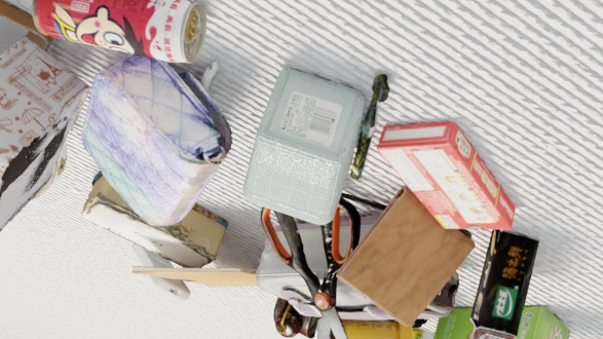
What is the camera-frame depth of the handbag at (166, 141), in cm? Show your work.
Edge pixels: (97, 74), (200, 193)
Real span across the view ≈ 15.1 cm
Span in the image = √((200 - 97)² + (193 - 74)²) = 157 px
Focal length ≈ 940 px
Distance from the camera = focal length × real span / span in the image = 940 × 15.1 / 157 = 90.4 cm
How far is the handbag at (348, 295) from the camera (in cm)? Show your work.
Edge pixels: (256, 268), (458, 277)
Real span across the view ≈ 23.5 cm
Span in the image = √((458 - 256)² + (277 - 268)²) = 202 px
Distance from the camera = focal length × real span / span in the image = 940 × 23.5 / 202 = 109.4 cm
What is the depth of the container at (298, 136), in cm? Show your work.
Edge pixels: (326, 79), (282, 212)
Real span across the view ≈ 12.6 cm
Span in the image = √((326 - 282)² + (212 - 79)²) = 140 px
Distance from the camera = focal length × real span / span in the image = 940 × 12.6 / 140 = 84.6 cm
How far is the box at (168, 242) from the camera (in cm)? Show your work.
Edge pixels: (88, 195), (220, 246)
Real span across the view ≈ 17.6 cm
Span in the image = √((220 - 88)² + (246 - 195)²) = 142 px
Distance from the camera = focal length × real span / span in the image = 940 × 17.6 / 142 = 116.5 cm
